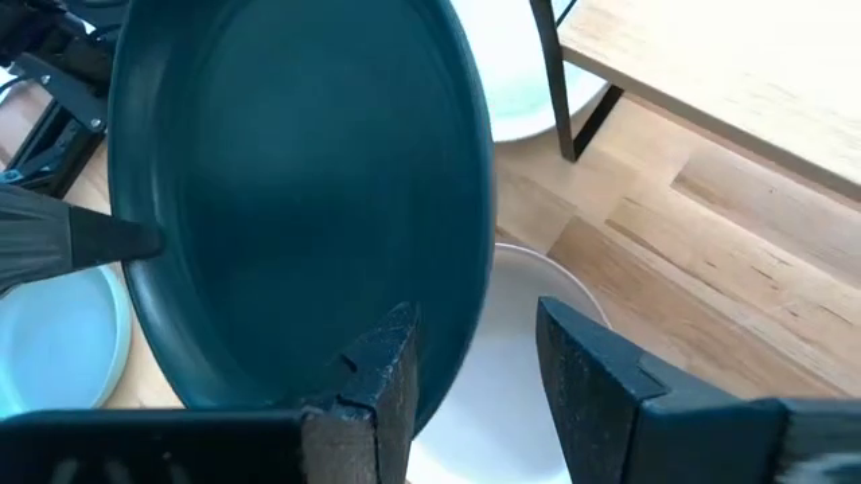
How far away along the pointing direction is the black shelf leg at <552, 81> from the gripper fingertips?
14.8 cm

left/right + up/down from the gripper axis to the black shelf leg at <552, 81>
right by 4.9 cm, then up by 5.5 cm

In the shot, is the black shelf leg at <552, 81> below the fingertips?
no

